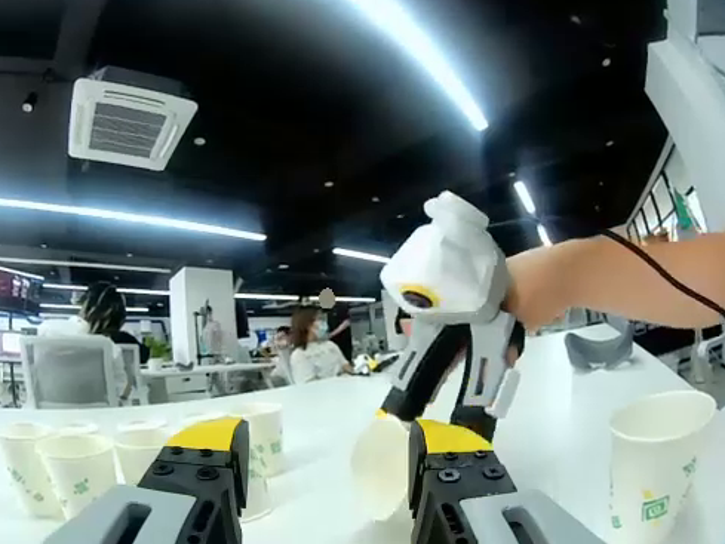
From the camera, how far is point <381, 197>? 3.97 meters
which one closer to camera, point <449, 143> or point <328, 205>? point <449, 143>
does point <297, 432> sit further than 0.8 meters away from the lens nope
the camera and point <415, 384> less than 0.1 meters apart? nope
